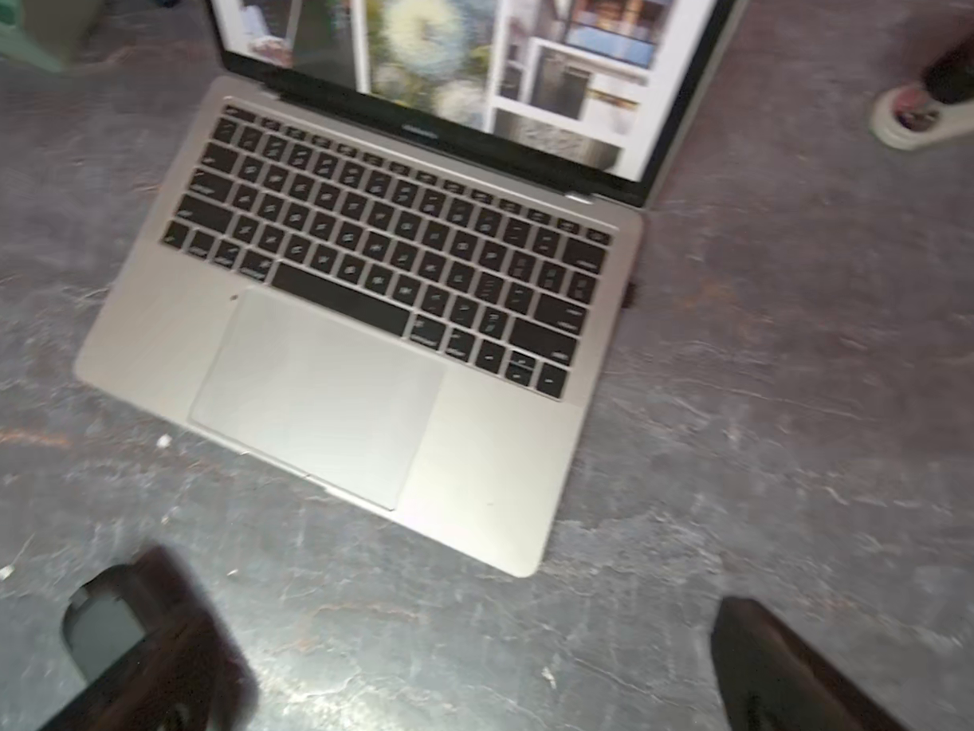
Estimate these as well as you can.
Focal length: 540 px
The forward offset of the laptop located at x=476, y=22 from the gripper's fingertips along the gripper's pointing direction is 262 mm.
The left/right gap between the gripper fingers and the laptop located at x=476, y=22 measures 7 mm to the right.
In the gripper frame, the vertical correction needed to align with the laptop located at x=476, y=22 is 96 mm up.
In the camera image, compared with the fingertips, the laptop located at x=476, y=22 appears higher.
